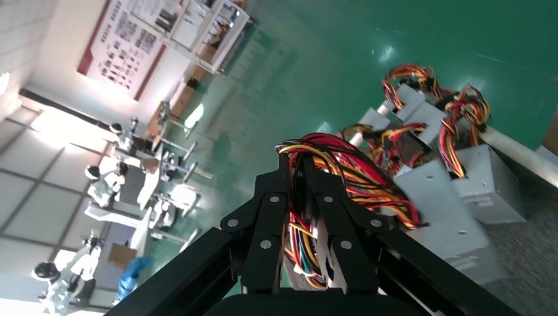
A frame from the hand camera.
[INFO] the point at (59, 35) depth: 6.1 meters
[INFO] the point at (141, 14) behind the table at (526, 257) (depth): 5.7 meters
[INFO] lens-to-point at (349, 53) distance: 2.8 meters
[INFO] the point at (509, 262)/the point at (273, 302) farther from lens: The point at (509, 262)
